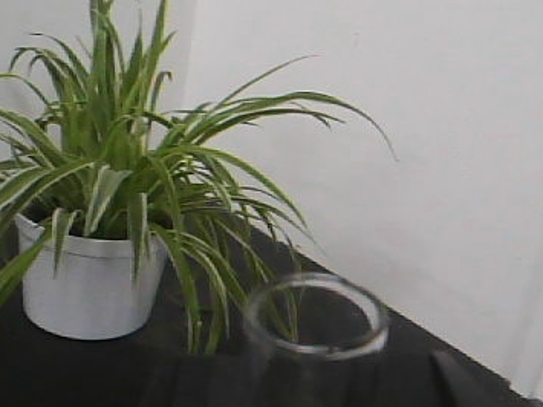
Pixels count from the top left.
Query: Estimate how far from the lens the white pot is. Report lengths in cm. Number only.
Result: 78.2
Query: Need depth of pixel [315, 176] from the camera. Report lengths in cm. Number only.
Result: 109.0
